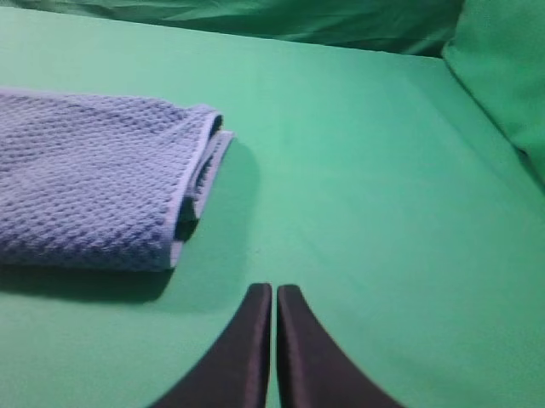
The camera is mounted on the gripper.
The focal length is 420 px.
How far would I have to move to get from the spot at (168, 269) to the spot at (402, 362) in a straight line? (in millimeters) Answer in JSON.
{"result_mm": 160}

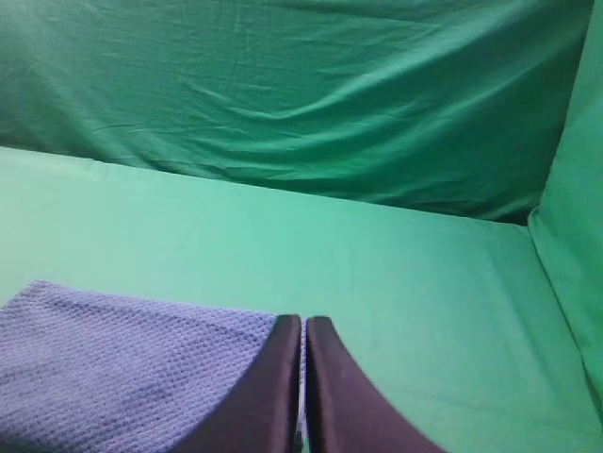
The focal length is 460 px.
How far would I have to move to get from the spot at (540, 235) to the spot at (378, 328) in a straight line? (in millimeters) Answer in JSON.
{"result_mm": 315}

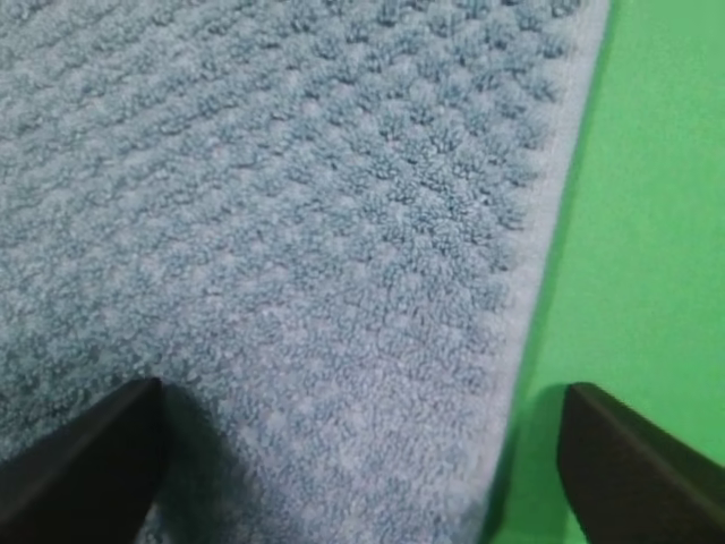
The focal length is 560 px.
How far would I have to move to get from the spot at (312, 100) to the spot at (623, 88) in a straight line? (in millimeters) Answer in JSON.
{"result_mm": 68}

